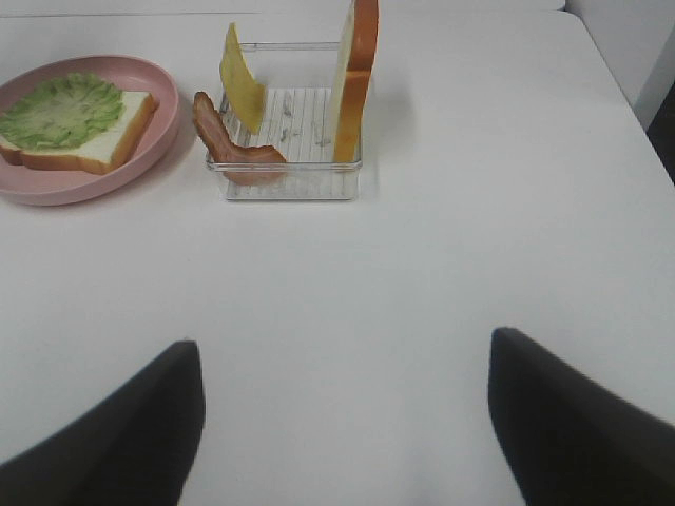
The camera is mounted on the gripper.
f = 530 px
So which is further, the spot at pixel column 573, row 278 or the spot at pixel column 581, row 159? the spot at pixel column 581, row 159
Quick one: depth of the spot at pixel column 509, row 212? 46 cm
Is the spot at pixel column 142, row 425 or is the spot at pixel column 310, row 304 the farther one from the camera? the spot at pixel column 310, row 304
Camera distance of the spot at pixel column 484, row 112? 54 cm
